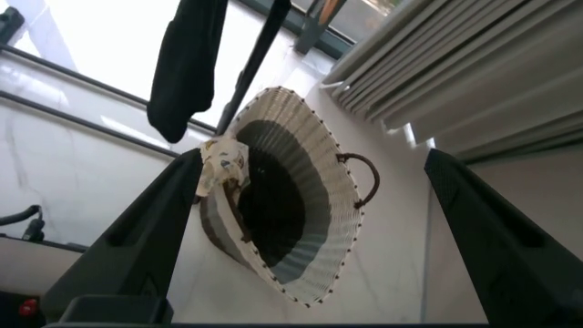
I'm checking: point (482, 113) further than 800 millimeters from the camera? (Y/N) Y.
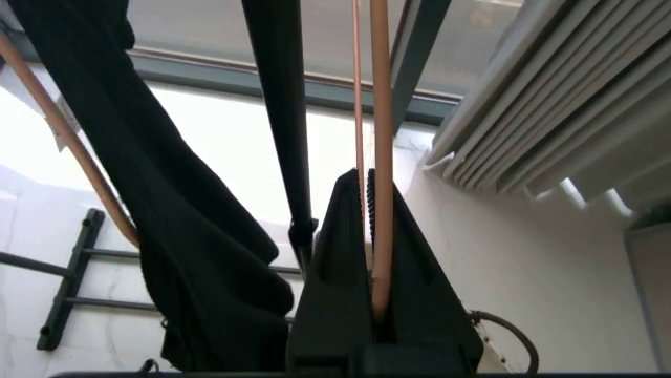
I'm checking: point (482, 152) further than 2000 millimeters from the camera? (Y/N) N.
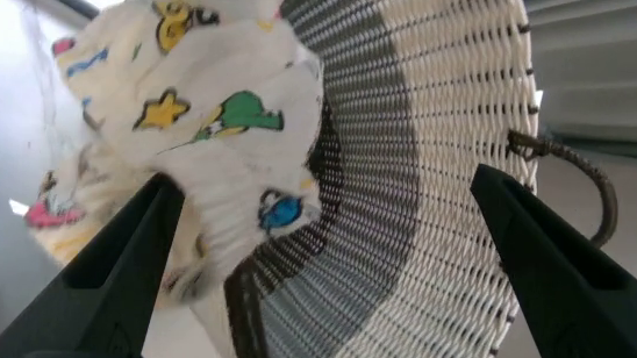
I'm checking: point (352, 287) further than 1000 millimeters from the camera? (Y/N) N.
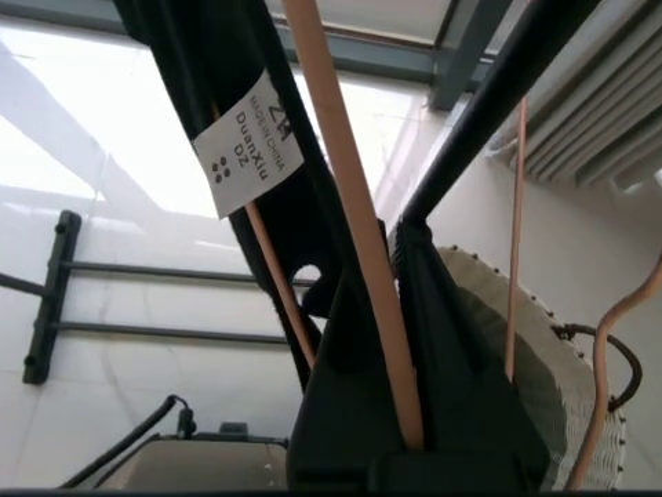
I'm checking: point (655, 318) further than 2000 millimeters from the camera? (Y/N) N.
